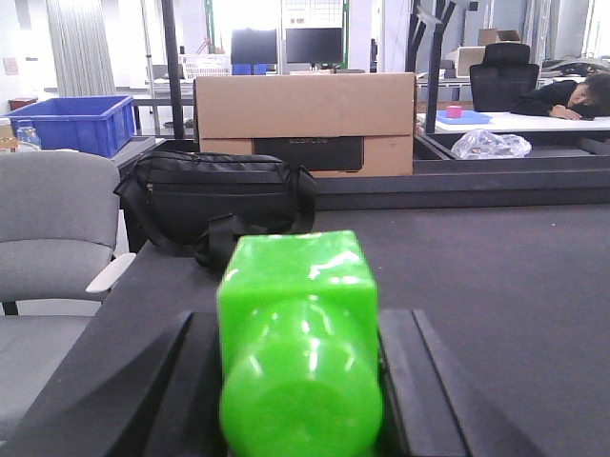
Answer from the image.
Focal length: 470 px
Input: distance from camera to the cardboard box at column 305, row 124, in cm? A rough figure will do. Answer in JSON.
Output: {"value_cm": 96}
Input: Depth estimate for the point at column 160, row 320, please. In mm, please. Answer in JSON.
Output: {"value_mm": 621}
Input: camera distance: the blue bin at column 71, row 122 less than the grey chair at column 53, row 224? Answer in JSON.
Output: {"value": false}
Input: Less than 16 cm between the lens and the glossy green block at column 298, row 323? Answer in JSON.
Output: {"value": true}
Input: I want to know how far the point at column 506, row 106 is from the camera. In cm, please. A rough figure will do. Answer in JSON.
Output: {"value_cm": 289}
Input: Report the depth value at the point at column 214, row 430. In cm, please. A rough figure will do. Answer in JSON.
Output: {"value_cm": 8}
